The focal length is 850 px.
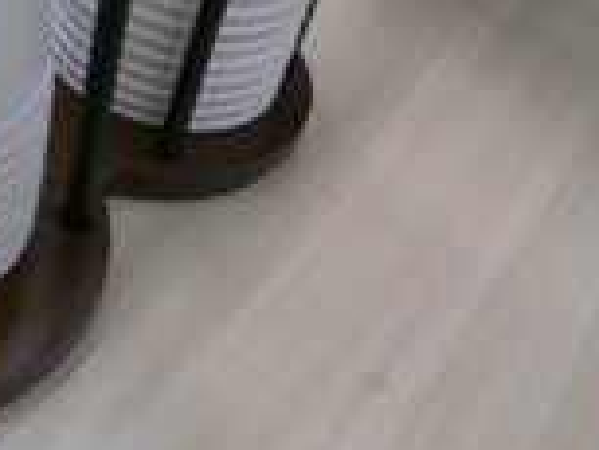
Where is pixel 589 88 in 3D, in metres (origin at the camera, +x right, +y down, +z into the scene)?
(0.115, -0.055, 0.360)

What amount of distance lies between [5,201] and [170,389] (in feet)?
0.189

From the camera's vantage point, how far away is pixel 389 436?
0.674 ft

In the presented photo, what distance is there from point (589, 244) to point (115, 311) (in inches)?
6.35

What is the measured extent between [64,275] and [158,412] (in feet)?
0.126

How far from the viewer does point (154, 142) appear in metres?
0.232

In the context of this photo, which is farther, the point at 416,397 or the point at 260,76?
the point at 260,76

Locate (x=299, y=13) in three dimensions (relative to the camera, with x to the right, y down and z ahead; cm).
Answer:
(-0.1, -5.7, 23.6)

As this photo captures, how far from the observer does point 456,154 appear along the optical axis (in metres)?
0.296

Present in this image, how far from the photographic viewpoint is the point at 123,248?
218mm

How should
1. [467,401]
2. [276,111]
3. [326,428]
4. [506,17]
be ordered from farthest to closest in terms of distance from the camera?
[506,17], [276,111], [467,401], [326,428]

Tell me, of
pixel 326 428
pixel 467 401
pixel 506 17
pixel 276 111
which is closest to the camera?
pixel 326 428

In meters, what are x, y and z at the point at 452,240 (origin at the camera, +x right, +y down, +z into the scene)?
(0.045, 0.005, 0.264)

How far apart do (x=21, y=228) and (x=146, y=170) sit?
48 mm

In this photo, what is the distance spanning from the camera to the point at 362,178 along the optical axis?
10.67 inches

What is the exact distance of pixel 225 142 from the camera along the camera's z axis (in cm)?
24.2

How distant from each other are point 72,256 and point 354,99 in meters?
0.135

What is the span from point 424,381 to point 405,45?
0.158 m

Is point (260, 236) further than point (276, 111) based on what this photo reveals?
No

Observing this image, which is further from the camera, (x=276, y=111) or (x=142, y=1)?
(x=276, y=111)

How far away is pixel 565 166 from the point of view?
0.313 meters

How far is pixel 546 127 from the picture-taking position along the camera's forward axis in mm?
327

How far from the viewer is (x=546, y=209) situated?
292mm
